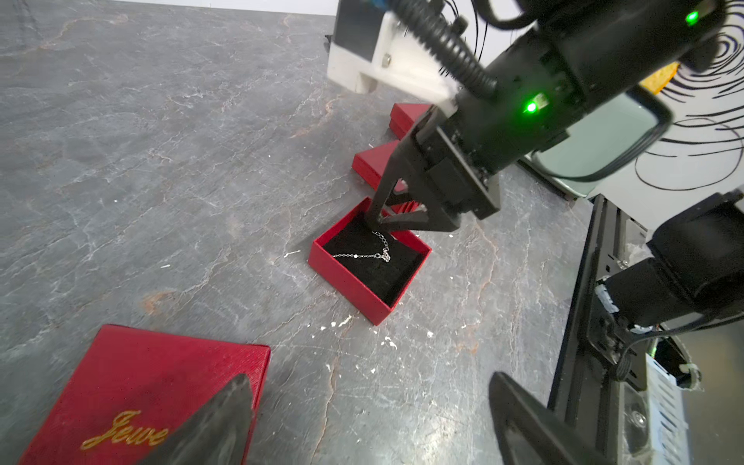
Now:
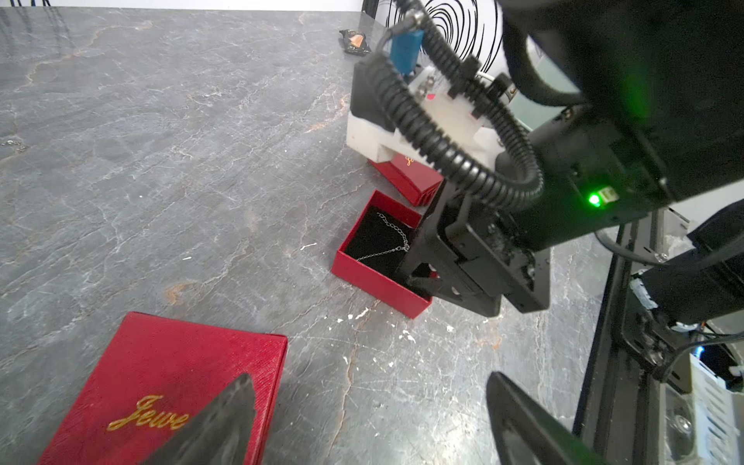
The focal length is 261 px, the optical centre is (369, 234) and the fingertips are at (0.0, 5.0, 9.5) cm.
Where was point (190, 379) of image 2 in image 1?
[169, 393]
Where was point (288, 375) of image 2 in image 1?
[270, 384]
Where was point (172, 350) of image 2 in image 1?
[151, 363]
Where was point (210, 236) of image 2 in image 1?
[191, 243]
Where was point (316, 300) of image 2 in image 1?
[300, 308]
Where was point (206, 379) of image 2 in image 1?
[186, 391]
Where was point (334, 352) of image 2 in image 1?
[317, 360]
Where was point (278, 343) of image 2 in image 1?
[261, 353]
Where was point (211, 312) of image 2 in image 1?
[191, 322]
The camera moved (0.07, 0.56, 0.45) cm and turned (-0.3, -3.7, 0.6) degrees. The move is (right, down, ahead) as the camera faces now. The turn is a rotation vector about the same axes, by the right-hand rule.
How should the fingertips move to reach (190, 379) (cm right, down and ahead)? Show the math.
Same point in image 1: (169, 393)
Lens distortion: small
With the camera's turn undone = (169, 393) rotated by (0.3, 3.7, -0.6) degrees = (197, 386)
Disparity in x = 197 - 190 = 7 px, too small to triangulate
Estimated depth ≈ 13.0 cm
Right of the camera ≈ -9.0 cm
Down from the camera ≈ 6.8 cm
From the fingertips = (right, down, depth) - fingertips = (-9.0, 6.8, 13.0) - (0.0, 5.0, 9.5) = (-9.0, 1.8, 3.5) cm
If I closed now, would that point be between the fingertips? no
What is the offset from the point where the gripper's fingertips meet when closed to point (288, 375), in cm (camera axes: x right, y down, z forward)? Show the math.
Same point in image 1: (270, 384)
Lens distortion: small
With the camera's turn undone = (270, 384) rotated by (0.3, 3.7, -0.6) degrees = (291, 380)
Disparity in y = 380 - 375 = 5 px, too small to triangulate
Estimated depth ≈ 17.4 cm
Right of the camera ≈ -5.4 cm
Down from the camera ≈ 8.8 cm
From the fingertips = (right, down, depth) - fingertips = (-5.4, 8.8, 17.4) - (0.0, 5.0, 9.5) = (-5.4, 3.8, 7.9) cm
If I closed now, would that point be between the fingertips? no
